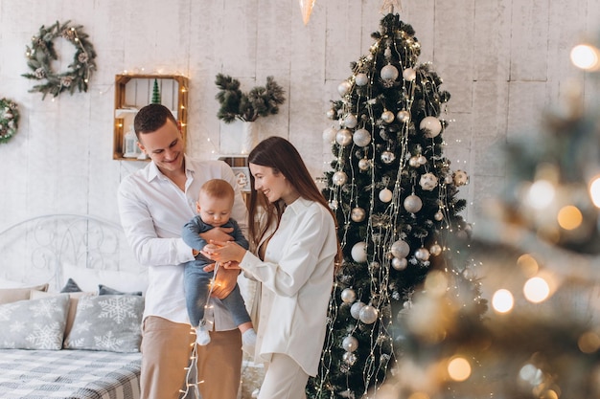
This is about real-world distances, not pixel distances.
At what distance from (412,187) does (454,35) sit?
58.8 inches

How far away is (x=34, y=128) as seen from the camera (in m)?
4.71

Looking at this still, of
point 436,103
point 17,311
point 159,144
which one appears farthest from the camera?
point 17,311

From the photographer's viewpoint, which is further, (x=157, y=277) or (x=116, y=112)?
(x=116, y=112)

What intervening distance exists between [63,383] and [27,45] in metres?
2.78

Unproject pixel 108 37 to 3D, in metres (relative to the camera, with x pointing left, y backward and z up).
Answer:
(1.47, -4.59, 1.24)

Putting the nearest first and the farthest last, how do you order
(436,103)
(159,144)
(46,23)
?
1. (159,144)
2. (436,103)
3. (46,23)

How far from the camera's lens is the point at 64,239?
4.62 meters

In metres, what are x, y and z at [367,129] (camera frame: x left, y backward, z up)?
(-0.37, -3.30, 0.39)

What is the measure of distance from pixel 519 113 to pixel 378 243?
1.60 metres

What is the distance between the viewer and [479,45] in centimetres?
411

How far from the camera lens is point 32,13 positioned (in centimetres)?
467

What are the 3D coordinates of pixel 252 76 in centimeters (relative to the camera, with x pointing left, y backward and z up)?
(35, -439, 91)

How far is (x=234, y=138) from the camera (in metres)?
4.43

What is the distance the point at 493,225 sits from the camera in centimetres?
59

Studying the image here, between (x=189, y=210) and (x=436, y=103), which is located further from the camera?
(x=436, y=103)

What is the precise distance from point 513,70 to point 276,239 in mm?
2523

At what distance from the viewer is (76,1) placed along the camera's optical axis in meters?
4.61

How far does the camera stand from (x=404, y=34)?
130 inches

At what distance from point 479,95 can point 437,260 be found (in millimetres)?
1471

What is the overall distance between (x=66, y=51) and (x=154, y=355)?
125 inches

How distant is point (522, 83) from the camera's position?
4.08 meters

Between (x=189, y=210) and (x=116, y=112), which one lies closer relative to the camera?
(x=189, y=210)
